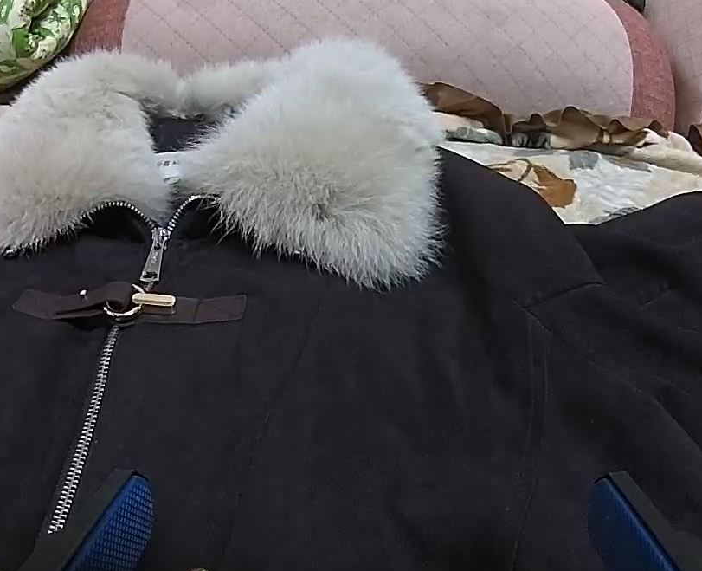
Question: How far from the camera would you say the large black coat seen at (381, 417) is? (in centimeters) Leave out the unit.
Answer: 20.1

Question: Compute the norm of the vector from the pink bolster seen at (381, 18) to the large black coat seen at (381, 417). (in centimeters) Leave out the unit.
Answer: 50.3

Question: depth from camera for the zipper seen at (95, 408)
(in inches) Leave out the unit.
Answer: 8.2

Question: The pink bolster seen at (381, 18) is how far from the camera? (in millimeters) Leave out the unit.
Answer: 555

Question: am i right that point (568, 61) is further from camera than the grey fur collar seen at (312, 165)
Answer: yes

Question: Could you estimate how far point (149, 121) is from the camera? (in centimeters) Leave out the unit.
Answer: 39.5

